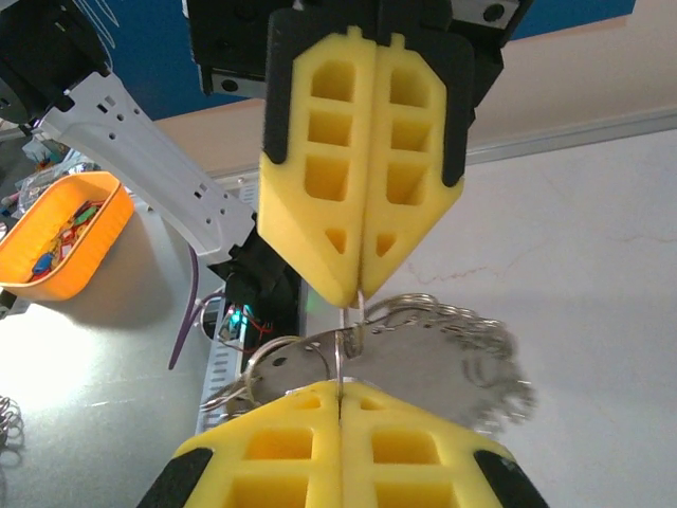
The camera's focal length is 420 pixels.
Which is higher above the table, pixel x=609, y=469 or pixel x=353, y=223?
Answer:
pixel x=353, y=223
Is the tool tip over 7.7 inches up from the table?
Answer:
Yep
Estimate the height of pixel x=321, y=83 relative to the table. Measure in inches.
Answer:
15.7
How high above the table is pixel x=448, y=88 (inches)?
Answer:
15.4
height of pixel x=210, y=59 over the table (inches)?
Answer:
15.6
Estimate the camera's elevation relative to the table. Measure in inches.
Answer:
17.7
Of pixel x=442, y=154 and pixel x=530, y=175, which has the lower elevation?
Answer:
pixel x=530, y=175
